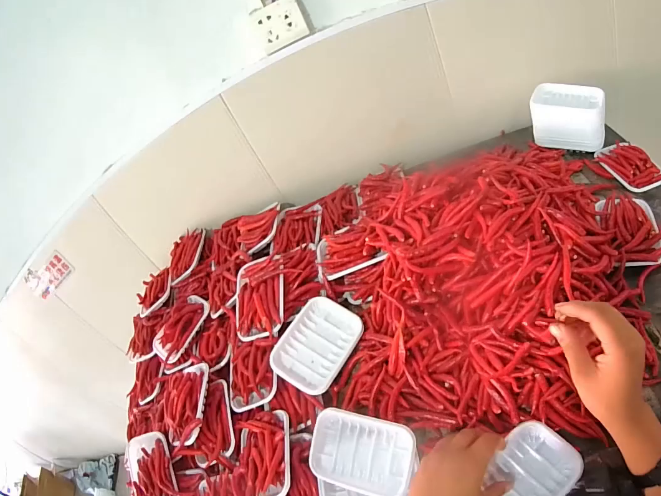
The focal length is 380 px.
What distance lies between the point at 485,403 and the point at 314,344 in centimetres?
26.1

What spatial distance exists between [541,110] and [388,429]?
1.932 ft

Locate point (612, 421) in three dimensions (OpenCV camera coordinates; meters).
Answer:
(0.232, 0.149, 0.236)

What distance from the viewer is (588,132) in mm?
561

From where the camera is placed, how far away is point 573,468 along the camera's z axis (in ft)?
0.961

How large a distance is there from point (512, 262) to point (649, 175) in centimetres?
33.5

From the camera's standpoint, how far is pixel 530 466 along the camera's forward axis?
33.0cm

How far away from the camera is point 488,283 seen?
44.9cm

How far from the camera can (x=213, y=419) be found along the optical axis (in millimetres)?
537

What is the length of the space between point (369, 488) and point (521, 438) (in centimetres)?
19.6

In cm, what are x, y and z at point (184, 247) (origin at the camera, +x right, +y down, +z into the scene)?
(-32.7, -1.0, 80.3)

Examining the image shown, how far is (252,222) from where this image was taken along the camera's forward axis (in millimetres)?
759

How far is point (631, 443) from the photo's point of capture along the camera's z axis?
0.223 meters

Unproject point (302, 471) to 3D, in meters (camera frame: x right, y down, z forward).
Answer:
(-0.056, 0.280, 0.437)

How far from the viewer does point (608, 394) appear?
0.239 metres

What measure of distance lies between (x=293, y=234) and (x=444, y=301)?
33.8 centimetres

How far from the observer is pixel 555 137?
23.47 inches

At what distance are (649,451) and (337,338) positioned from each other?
0.435 metres
